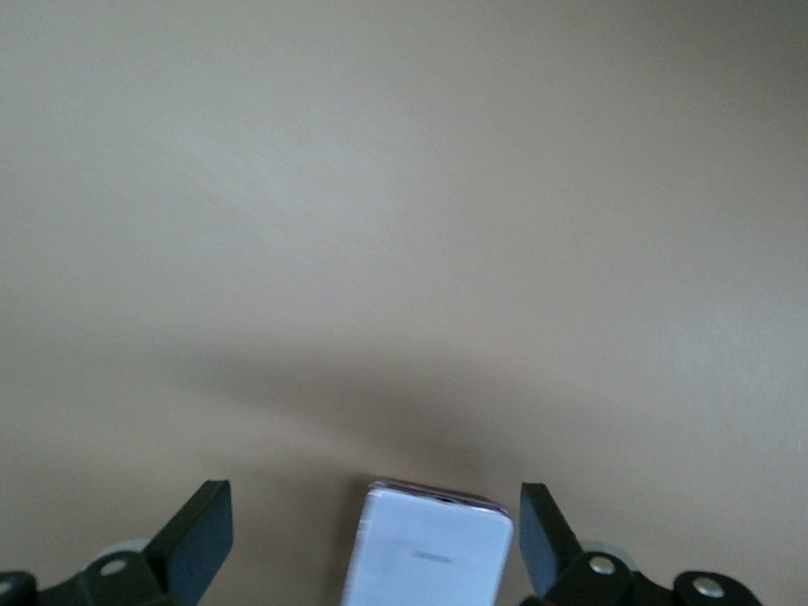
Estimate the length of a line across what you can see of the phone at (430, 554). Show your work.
Real span ≈ 7.2 cm
Edge pixels: (356, 540), (503, 568)
Apparent span = √((503 − 356)² + (568 − 540)²) = 150 px
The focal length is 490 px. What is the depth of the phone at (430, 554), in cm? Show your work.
Distance from the camera = focal length × real span / apparent span = 490 × 7.2 / 150 = 23.5 cm
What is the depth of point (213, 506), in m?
0.136
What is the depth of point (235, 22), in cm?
23.6
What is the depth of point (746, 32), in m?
0.256
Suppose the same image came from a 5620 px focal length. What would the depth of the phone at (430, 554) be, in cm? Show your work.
Distance from the camera = focal length × real span / apparent span = 5620 × 7.2 / 150 = 269.8 cm
